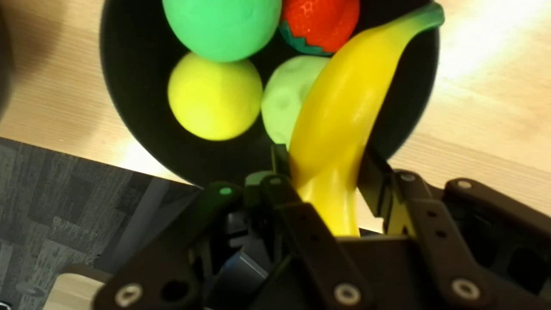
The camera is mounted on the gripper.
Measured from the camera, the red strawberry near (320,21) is 17.9cm away.
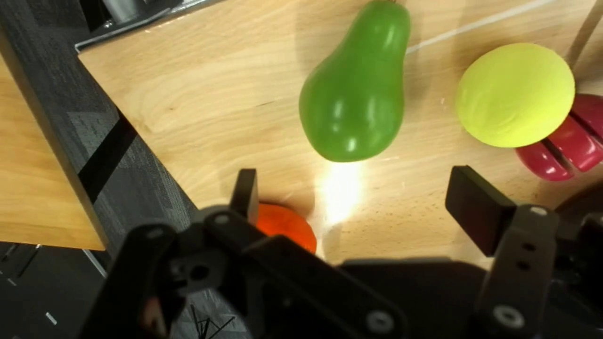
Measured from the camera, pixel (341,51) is 18.6cm away.
